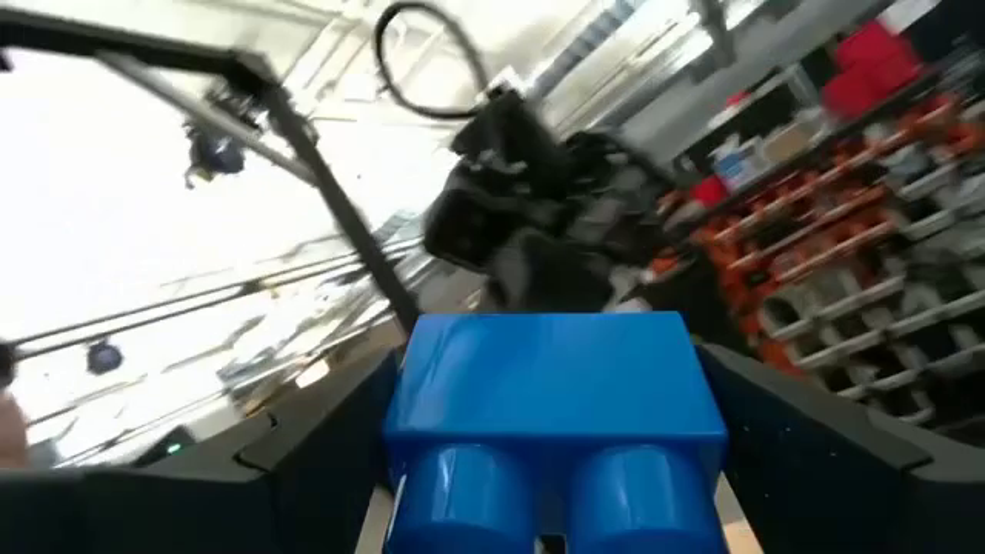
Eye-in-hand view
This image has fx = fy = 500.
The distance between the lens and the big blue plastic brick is 88 millimeters.
